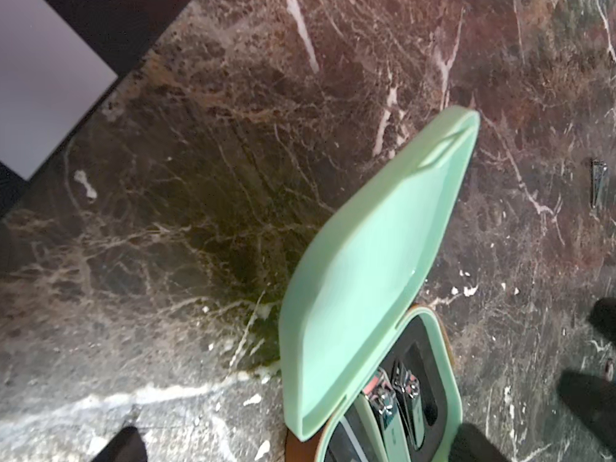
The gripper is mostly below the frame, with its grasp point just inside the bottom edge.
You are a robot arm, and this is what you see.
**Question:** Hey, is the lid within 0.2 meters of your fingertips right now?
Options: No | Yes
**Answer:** Yes

